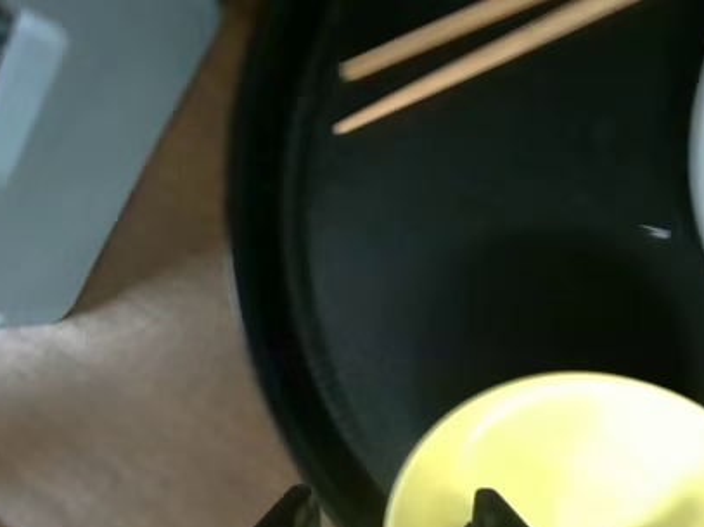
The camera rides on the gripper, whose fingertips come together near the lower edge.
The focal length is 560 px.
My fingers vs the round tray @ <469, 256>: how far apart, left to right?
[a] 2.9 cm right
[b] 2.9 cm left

[a]

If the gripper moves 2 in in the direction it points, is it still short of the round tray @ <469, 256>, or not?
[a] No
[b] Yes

[b]

